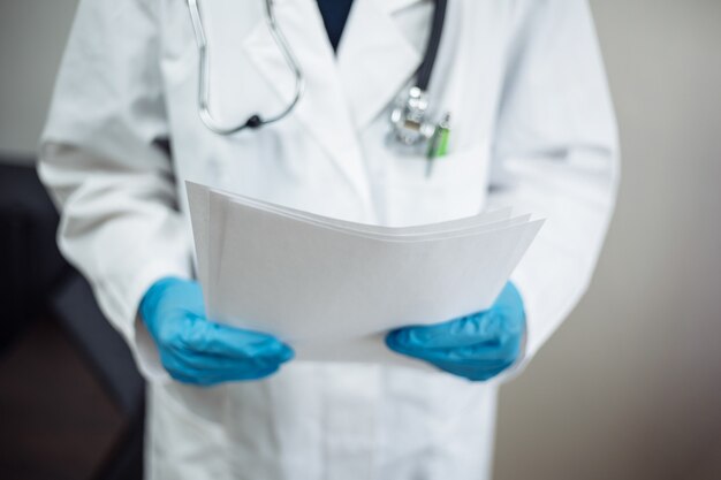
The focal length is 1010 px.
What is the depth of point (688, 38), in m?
1.275
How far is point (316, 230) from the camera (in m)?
0.785
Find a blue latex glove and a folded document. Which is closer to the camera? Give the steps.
Blue latex glove: pixel (204, 338), depth ≈ 92.0 cm
Folded document: pixel (346, 272), depth ≈ 82.1 cm
Depths: 82.1 < 92.0
Answer: folded document
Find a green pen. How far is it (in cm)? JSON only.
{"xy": [438, 143], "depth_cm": 95.5}
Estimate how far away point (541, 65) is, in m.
1.044
